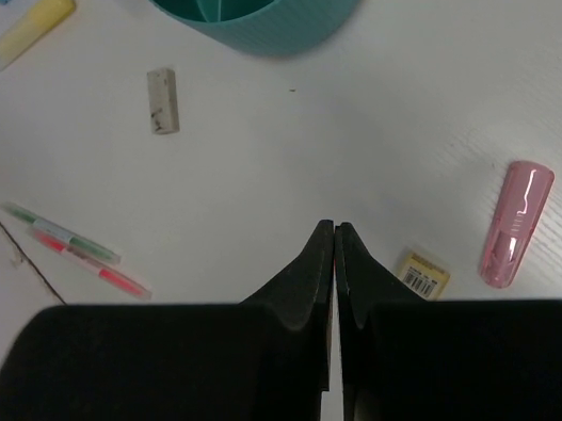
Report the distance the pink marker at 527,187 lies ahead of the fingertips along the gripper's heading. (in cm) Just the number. 8.4
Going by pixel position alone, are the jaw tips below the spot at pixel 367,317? no
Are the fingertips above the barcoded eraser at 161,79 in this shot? no
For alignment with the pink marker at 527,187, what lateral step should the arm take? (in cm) right 12.2
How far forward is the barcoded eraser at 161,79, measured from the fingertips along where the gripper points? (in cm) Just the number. 21.1
